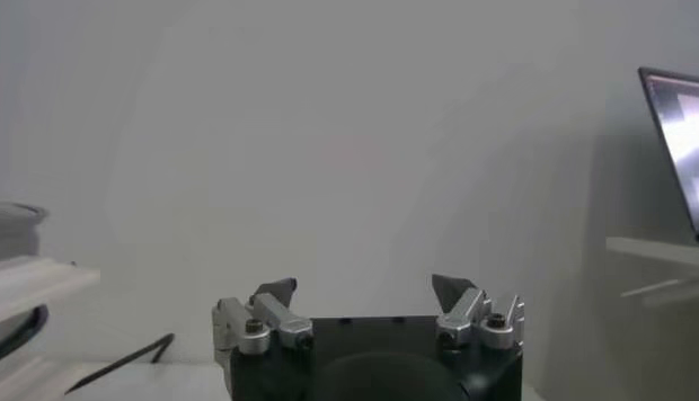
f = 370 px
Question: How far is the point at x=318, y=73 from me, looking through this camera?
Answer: 20.6 inches

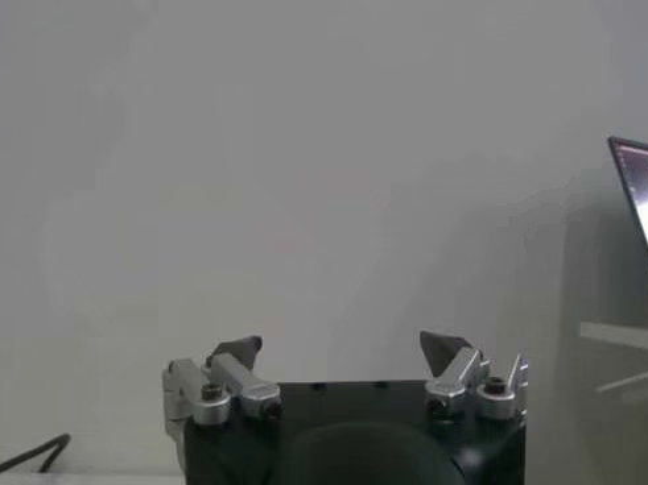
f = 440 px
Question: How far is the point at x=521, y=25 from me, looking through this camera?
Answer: 24.4 inches

